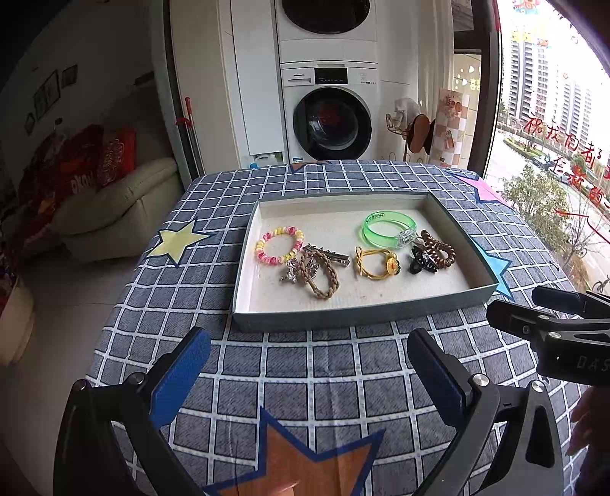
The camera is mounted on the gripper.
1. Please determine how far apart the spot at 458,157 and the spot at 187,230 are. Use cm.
124.8 cm
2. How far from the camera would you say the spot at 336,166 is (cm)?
Roughly 51.8 cm.
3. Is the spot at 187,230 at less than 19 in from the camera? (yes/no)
Yes
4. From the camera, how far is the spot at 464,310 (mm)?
Approximately 224 mm.
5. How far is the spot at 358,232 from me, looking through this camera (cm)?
32.7 cm, roughly.
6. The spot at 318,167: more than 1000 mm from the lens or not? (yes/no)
No
